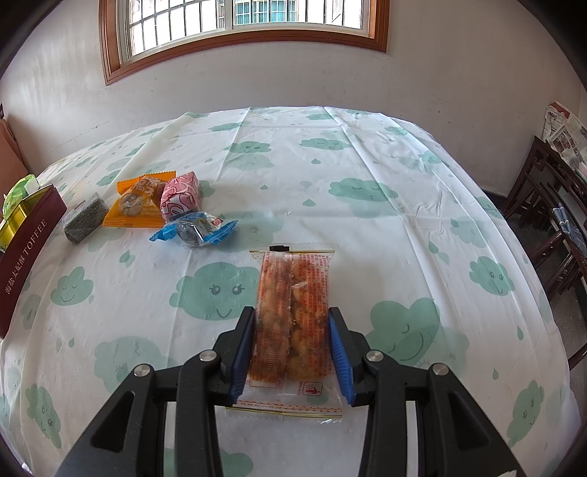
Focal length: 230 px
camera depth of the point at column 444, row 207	205 mm
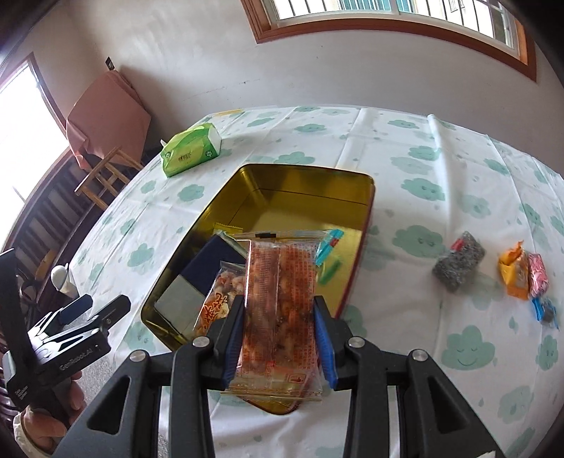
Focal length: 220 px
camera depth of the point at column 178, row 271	220 mm
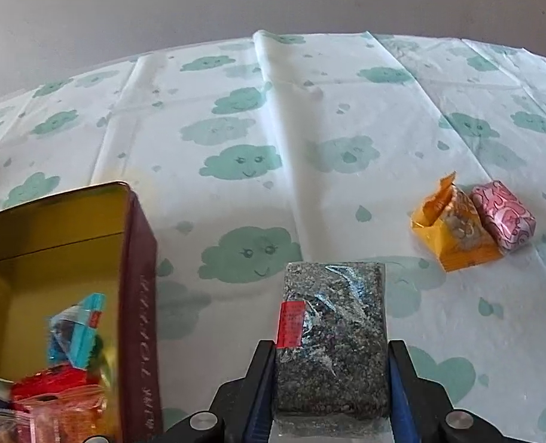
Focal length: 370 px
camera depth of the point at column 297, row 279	123 mm
